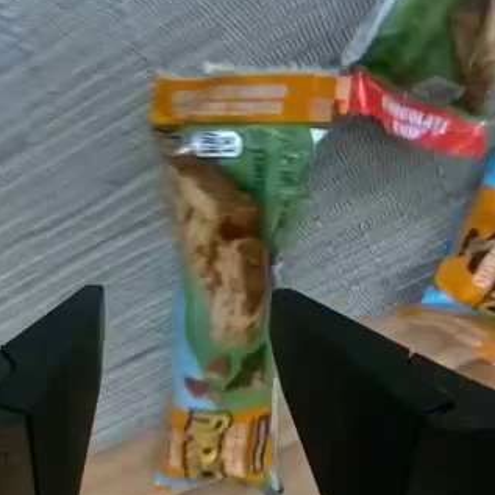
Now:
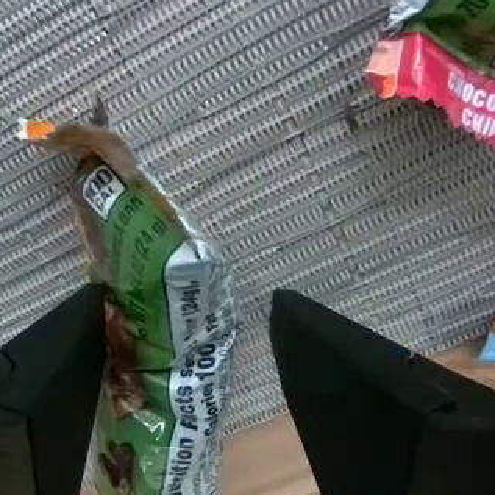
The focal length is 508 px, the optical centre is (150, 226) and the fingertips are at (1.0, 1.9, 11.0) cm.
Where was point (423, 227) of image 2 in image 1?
[376, 209]
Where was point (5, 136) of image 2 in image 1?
[75, 145]
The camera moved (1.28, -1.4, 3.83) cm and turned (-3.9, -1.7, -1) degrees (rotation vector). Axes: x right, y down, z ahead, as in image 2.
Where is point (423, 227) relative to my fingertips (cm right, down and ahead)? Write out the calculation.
Same point in image 1: (376, 209)
Lens distortion: small
With the camera's turn undone = (376, 209) rotated by (3.9, 1.7, 1) degrees = (396, 178)
Shift in y = 178 - 227 = -49 px
Pixels from centre = 178 - 226 = -48 px
Depth = (focal length × move down - pixels from centre × move ahead) / shift = (508 × (-1.4) - (-48) × 3.83) / (-49) = (-711.2 - (-183.84)) / (-49) = -527.36 / (-49) = 10.8 cm
Right of the camera = (x - centre x) × depth / focal length = (423 - 150) × 10.8 / 508 = 5.8 cm
Down from the camera = (y - centre y) × depth / focal length = (227 - 226) × 10.8 / 508 = 0.0 cm
Offset = (right, down, depth) - fingertips = (5.8, 0.0, 10.8) - (1.0, 1.9, 11.0) = (4.8, -1.9, -0.2) cm
If I closed now, would that point be between the fingertips? no
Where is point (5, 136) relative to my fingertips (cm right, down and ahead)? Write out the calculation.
Same point in image 1: (75, 145)
Lens distortion: small
With the camera's turn undone = (75, 145) rotated by (3.9, 1.7, 1) degrees = (91, 108)
Shift in x = 91 - 5 = 86 px
Pixels from centre = 91 - 150 = -59 px
Depth = (focal length × move right - pixels from centre × move ahead) / shift = (508 × 1.28 - (-59) × 3.83) / 86 = (650.24 - (-225.97)) / 86 = 876.21 / 86 = 10.2 cm
Right of the camera = (x - centre x) × depth / focal length = (5 - 150) × 10.2 / 508 = -2.9 cm
Down from the camera = (y - centre y) × depth / focal length = (136 - 226) × 10.2 / 508 = -1.8 cm
Offset = (right, down, depth) - fingertips = (-2.9, -1.8, 10.2) - (1.0, 1.9, 11.0) = (-3.9, -3.7, -0.8) cm
If I closed now, would that point be between the fingertips? no
